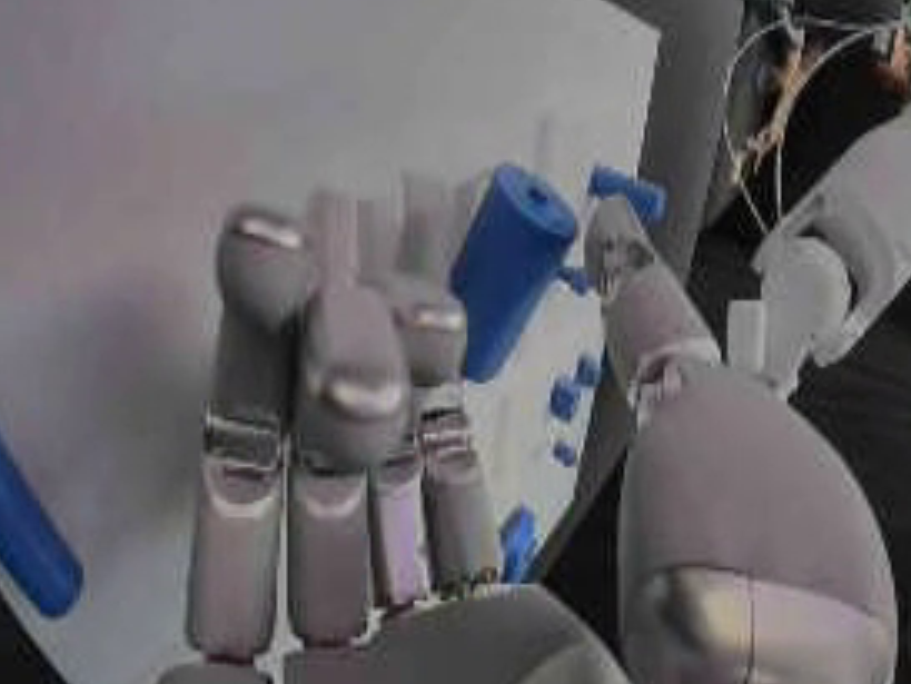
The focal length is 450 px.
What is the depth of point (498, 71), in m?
0.164
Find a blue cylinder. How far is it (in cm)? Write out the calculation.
Pixel: (522, 231)
Edge pixels: (463, 258), (538, 295)
Size in the image = √((538 − 463)² + (295 − 258)²) = 84 px
True size ≈ 2.9 cm
Distance = focal length × true size / size in the image = 450 × 2.9 / 84 = 15.5 cm
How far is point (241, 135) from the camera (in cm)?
9.4
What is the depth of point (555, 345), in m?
0.293
